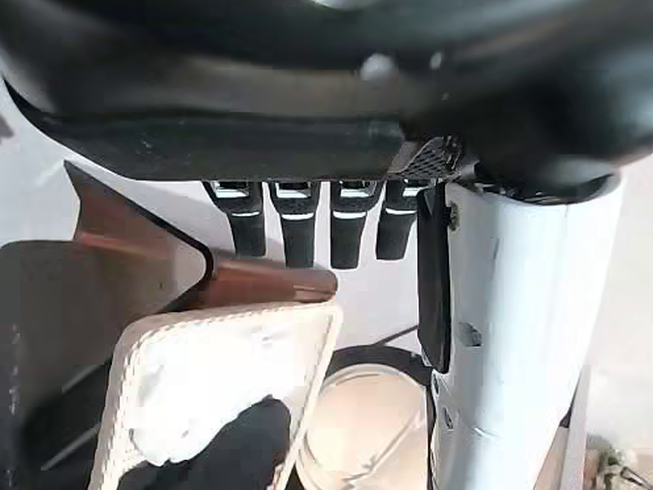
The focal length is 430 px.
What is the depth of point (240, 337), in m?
0.459
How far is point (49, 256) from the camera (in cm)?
63.2
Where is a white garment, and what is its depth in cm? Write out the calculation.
Location: (204, 374)
Edge pixels: (129, 426), (280, 330)
Size in pixels = sqrt((280 - 129)^2 + (426 - 330)^2) = 179 px
Physical size: about 18.9 cm
Depth = focal length * physical size / size in pixels = 430 * 18.9 / 179 = 45.4 cm
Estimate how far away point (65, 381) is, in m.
0.692
